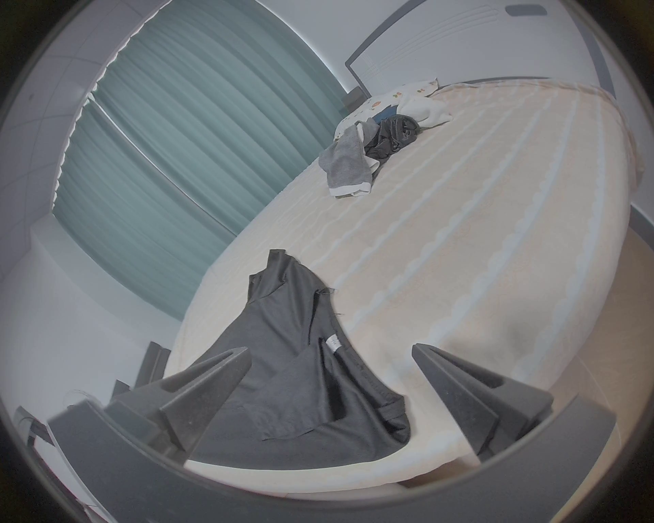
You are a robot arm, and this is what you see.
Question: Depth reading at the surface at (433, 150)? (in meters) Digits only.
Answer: 0.313

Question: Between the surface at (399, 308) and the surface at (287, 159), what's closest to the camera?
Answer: surface at (399, 308)

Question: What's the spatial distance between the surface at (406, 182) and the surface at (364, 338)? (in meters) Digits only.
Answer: 0.292

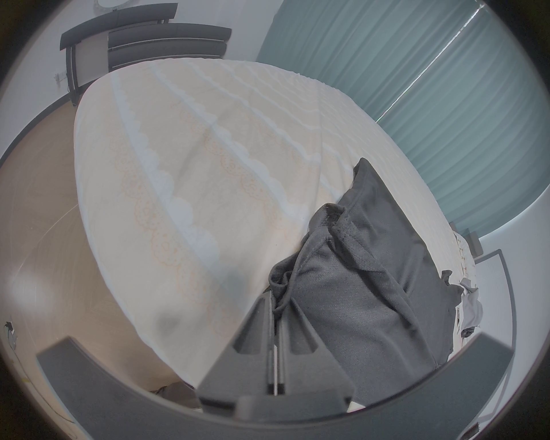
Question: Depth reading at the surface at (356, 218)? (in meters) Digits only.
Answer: 0.159

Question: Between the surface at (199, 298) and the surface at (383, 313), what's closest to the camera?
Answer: surface at (199, 298)

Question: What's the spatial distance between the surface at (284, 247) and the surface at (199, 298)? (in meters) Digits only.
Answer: 0.068

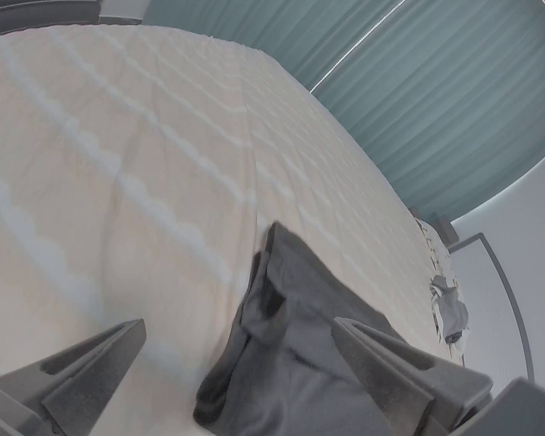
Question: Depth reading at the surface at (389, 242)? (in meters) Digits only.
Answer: 0.537

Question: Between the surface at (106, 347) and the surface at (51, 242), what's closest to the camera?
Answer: surface at (106, 347)

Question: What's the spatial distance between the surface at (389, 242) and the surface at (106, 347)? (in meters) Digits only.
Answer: 0.621

